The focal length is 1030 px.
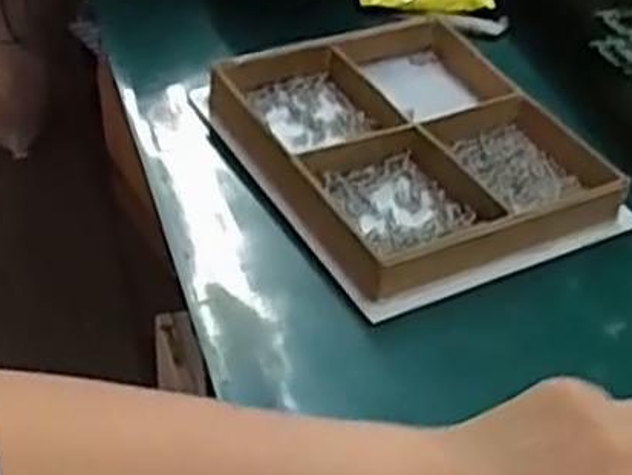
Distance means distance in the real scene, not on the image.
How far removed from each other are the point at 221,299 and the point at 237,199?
0.104 meters

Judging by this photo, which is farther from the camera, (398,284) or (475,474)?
(398,284)

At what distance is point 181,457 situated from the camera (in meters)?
0.371

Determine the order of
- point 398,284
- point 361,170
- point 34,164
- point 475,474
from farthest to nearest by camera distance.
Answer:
1. point 34,164
2. point 361,170
3. point 398,284
4. point 475,474

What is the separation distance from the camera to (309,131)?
2.419 feet

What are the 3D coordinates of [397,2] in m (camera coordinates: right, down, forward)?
(0.067, -0.195, 0.870)

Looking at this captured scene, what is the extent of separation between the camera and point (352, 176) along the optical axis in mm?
690

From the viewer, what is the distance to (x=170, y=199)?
67.1 cm

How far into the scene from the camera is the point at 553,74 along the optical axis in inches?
36.91

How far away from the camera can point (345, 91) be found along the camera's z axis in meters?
0.766

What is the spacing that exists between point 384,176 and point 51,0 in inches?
42.50

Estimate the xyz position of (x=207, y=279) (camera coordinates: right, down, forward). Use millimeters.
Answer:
(-65, 25, 616)

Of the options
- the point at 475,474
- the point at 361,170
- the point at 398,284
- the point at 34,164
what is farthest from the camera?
the point at 34,164

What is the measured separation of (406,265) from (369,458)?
0.790 feet

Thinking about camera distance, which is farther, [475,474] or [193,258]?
[193,258]

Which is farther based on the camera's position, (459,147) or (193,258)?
(459,147)

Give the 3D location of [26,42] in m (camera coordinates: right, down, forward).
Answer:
(-0.465, -0.313, 1.662)

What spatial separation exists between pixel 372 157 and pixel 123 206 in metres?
0.983

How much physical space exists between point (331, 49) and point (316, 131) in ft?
0.228

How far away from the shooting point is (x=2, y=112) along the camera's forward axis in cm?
170.3

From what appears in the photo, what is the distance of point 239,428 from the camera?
389mm

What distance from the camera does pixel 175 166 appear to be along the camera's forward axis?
70.9 cm

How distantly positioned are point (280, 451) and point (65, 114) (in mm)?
1378
